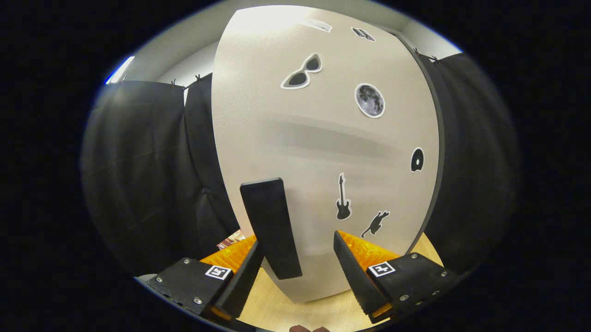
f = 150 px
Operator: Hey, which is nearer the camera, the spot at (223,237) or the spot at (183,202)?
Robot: spot at (183,202)
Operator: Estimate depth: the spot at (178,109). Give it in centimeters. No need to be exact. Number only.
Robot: 79
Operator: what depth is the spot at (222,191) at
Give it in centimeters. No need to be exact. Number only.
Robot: 99
